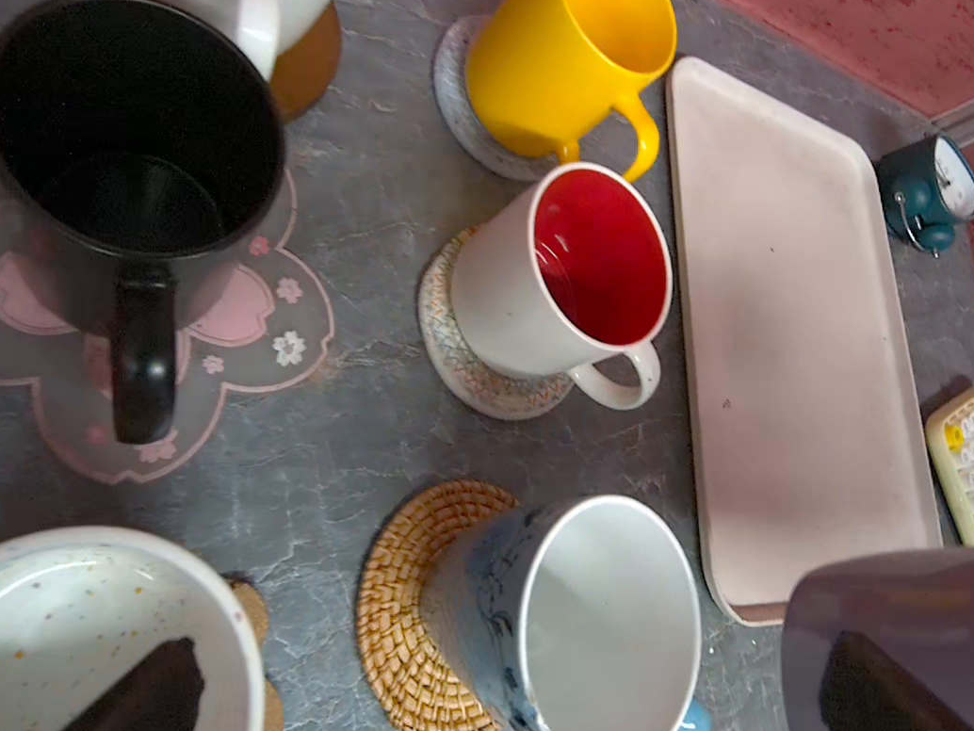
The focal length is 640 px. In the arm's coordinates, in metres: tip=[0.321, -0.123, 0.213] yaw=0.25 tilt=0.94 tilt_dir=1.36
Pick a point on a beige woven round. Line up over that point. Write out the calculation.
Beige woven round: pixel (433, 706)
Where the gripper would land: (249, 601)
Error right in the image ≈ 0.083 m
Error up in the image ≈ -0.044 m
Image right, in the arm's axes = (cos(yaw), sin(yaw)) = (cos(0.25), sin(0.25)) = (0.969, 0.247)
Image up, in the arm's axes = (-sin(yaw), cos(yaw)) = (-0.247, 0.969)
Move = error right × image right + error up × image up = 0.083 × (0.969, 0.247) + (-0.044) × (-0.247, 0.969) = (0.091, -0.022) m
New position = tip + move = (0.321, -0.123) + (0.091, -0.022) = (0.412, -0.145) m
Length of the move = √(0.091² + (-0.022)²) = 0.094 m
Lined up before the move (within 0.02 m)? 0.094 ≥ 0.02, so no
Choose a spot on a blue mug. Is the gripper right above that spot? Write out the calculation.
Blue mug: pixel (559, 592)
Where the gripper would land: (249, 601)
Error right in the image ≈ 0.131 m
Error up in the image ≈ 0.000 m
Image right, in the arm's axes = (cos(yaw), sin(yaw)) = (cos(0.25), sin(0.25)) = (0.969, 0.247)
Image up, in the arm's axes = (-sin(yaw), cos(yaw)) = (-0.247, 0.969)
Move = error right × image right + error up × image up = 0.131 × (0.969, 0.247) + 0.000 × (-0.247, 0.969) = (0.127, 0.032) m
New position = tip + move = (0.321, -0.123) + (0.127, 0.032) = (0.448, -0.091) m
Length of the move = √(0.127² + 0.032²) = 0.131 m
Lined up (within 0.02 m)? 0.131 ≥ 0.02, so no
